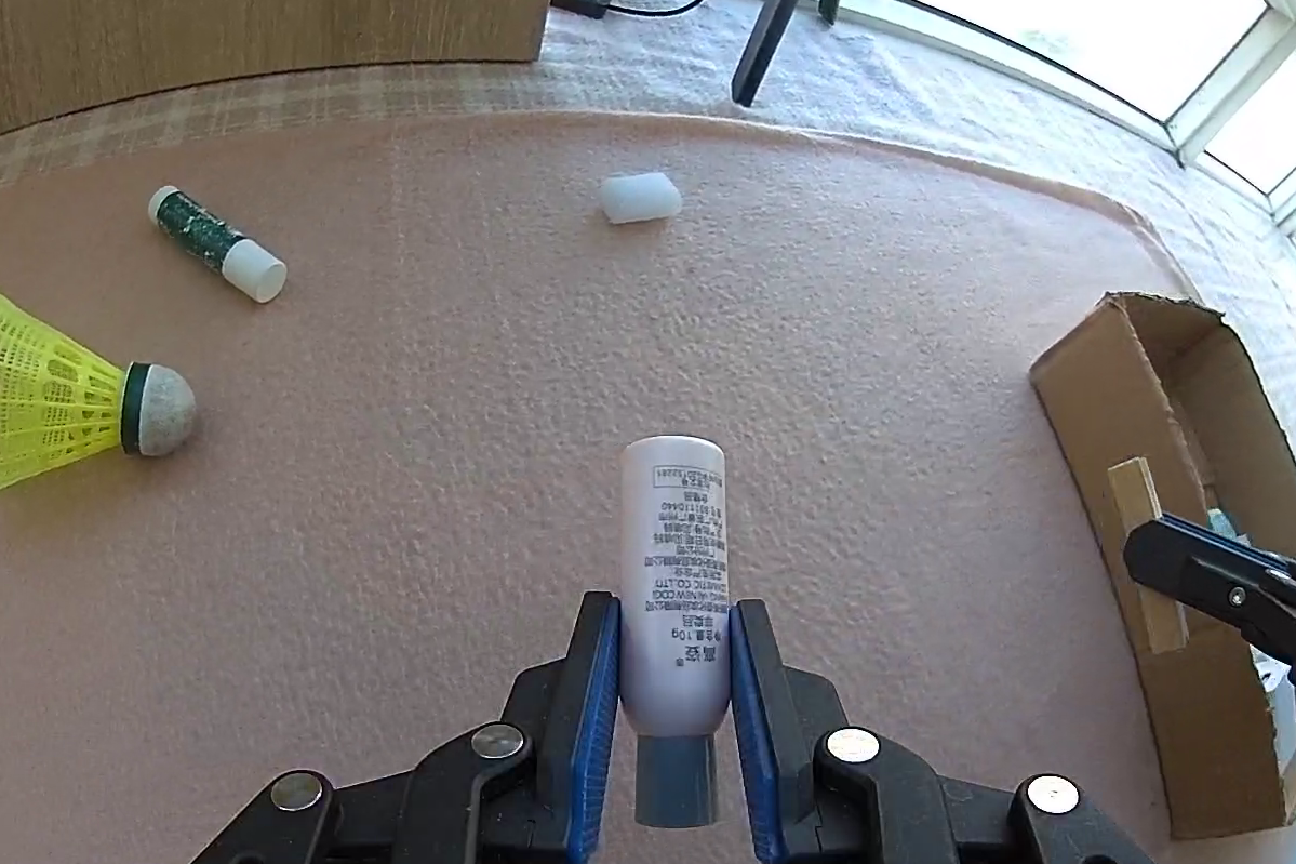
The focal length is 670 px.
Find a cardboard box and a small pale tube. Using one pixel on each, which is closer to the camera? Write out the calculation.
Cardboard box: pixel (1153, 382), depth ~ 22.5 cm
Small pale tube: pixel (672, 479), depth ~ 11.9 cm
Depths: 11.9 < 22.5
Closer to the camera: small pale tube
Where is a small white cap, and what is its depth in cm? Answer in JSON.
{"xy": [252, 269], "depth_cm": 18.0}
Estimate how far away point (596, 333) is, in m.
0.225
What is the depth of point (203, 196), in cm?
20.0
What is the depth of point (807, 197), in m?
0.301
